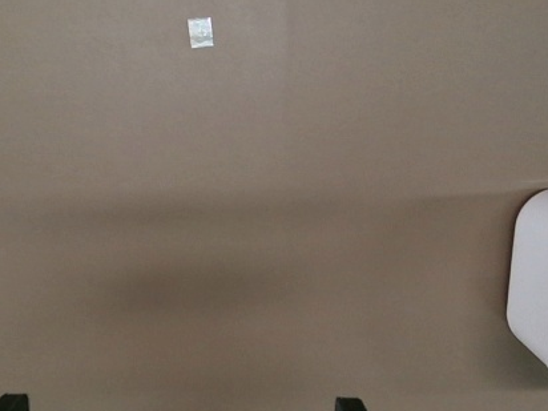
<question>I want to know how far the surface at column 374, row 322 is from the camera.</question>
<answer>64.4cm</answer>
<question>I want to know how far the surface at column 137, row 325 is from the camera.</question>
<answer>60.4cm</answer>
<question>I want to know how far the surface at column 407, row 142 is from the camera.</question>
<answer>59.8cm</answer>
<question>I want to know how far the surface at column 462, row 302 is from the camera.</question>
<answer>65.4cm</answer>
